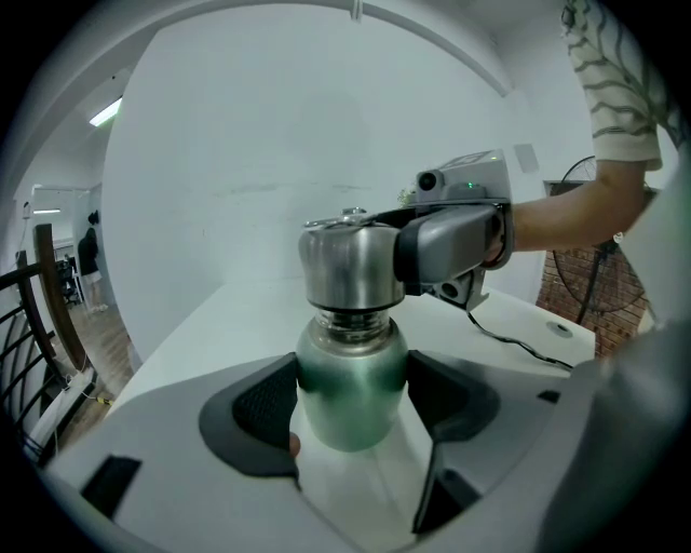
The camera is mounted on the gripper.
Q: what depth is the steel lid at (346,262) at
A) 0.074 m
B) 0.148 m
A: A
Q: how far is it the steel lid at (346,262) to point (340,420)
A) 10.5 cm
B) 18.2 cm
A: A
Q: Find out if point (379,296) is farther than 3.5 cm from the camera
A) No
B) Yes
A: B
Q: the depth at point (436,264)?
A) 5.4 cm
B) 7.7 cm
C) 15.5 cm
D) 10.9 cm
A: A
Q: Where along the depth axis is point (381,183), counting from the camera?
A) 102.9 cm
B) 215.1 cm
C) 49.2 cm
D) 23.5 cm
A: C
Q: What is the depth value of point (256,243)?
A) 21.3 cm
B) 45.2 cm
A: B
